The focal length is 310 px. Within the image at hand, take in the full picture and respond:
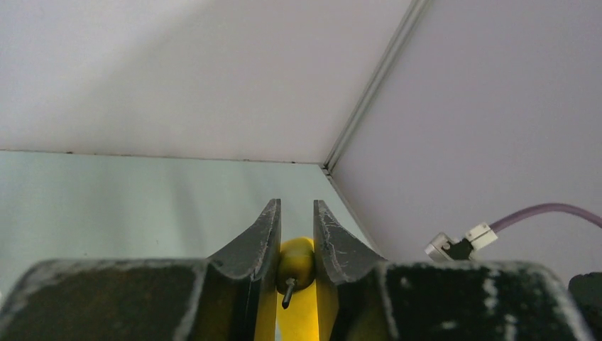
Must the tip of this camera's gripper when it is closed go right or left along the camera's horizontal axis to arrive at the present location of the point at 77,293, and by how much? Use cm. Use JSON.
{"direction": "left", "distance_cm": 2.2}

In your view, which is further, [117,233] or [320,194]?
[320,194]

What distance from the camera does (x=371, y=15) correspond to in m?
0.702

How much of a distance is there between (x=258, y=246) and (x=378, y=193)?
770 mm

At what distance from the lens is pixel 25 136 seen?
1.851 feet

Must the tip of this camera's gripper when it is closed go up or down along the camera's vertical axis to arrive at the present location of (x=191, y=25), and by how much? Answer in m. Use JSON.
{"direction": "up", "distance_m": 0.286}

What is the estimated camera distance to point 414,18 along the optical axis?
735 millimetres

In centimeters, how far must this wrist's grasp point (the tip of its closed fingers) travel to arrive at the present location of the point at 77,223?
52.3

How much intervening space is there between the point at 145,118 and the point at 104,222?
9.01 inches

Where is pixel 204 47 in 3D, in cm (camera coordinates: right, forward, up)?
(-19.4, 59.4, 24.0)

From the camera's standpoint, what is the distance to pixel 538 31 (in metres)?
0.536

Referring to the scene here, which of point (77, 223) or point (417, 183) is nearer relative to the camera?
point (77, 223)

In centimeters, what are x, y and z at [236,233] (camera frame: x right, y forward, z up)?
(-14.0, 63.3, -13.0)

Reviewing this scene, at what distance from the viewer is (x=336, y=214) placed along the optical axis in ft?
2.615

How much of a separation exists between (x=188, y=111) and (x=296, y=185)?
32.8 cm

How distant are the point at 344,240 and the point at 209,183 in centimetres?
64.8

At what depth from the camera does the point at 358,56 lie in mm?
762

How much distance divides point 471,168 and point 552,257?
203mm

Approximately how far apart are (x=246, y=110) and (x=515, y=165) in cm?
56.9

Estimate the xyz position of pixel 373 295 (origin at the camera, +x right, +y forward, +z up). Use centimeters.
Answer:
(0.7, 3.1, -1.3)

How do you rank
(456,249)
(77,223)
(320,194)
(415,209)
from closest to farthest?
(456,249) → (77,223) → (415,209) → (320,194)

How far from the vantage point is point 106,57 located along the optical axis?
1.755 ft

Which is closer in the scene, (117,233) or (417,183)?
(117,233)

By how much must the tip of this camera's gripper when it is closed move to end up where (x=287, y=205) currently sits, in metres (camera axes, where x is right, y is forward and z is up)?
(-0.038, 0.600, -0.066)

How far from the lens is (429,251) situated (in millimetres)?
259

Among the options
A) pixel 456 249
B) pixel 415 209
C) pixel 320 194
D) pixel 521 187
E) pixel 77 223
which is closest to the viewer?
pixel 456 249

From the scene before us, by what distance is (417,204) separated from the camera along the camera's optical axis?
72.7 centimetres
